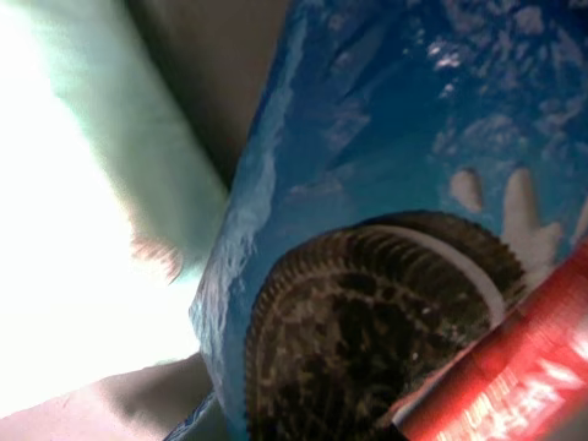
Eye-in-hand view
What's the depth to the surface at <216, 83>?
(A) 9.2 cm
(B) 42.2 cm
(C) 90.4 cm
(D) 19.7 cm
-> (A) 9.2 cm
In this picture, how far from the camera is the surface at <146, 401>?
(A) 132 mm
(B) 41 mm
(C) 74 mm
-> (A) 132 mm
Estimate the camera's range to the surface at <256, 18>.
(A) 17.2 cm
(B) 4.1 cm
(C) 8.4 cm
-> (C) 8.4 cm
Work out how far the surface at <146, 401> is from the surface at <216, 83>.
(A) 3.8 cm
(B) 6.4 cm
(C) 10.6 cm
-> (C) 10.6 cm
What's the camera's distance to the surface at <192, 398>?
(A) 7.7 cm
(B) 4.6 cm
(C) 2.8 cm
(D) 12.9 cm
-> (D) 12.9 cm
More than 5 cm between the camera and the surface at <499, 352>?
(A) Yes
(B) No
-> (A) Yes
